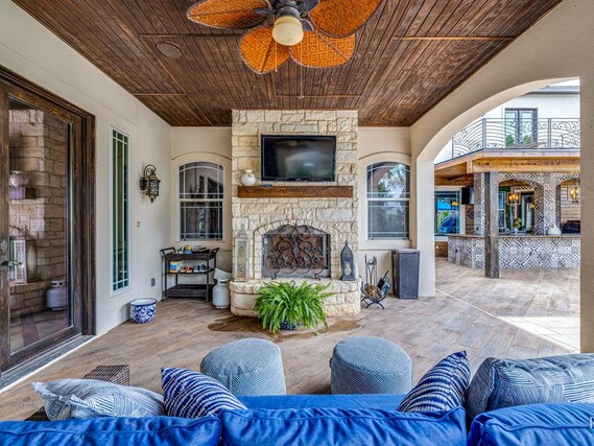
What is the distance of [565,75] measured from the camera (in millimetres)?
2310

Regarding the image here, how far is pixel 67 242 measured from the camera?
3259mm

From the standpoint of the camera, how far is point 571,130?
26.1 ft

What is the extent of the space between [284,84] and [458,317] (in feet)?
12.8

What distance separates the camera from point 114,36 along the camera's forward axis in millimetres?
2828

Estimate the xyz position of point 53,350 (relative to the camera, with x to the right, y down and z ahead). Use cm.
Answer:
(-241, 127, 301)

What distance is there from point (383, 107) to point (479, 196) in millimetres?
6491

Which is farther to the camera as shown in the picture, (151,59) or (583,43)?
(151,59)

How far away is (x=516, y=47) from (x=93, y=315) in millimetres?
5228

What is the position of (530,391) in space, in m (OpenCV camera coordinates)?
(0.77, 0.55, 0.97)

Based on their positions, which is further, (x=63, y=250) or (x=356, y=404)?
(x=63, y=250)

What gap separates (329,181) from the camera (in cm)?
469

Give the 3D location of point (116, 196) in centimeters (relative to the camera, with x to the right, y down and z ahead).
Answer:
(-235, -34, 394)

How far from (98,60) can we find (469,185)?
11.0 m

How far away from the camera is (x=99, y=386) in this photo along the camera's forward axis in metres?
1.04

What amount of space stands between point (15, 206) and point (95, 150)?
1109 millimetres

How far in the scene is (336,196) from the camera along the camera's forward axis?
15.2 ft

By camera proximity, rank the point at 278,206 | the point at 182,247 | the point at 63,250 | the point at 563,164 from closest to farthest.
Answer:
1. the point at 63,250
2. the point at 278,206
3. the point at 182,247
4. the point at 563,164

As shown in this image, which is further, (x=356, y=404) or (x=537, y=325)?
(x=537, y=325)

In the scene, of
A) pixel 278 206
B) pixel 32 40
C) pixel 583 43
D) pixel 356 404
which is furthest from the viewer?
pixel 278 206

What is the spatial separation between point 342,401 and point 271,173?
359cm

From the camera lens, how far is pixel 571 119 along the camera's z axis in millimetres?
8177

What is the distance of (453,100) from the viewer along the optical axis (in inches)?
157
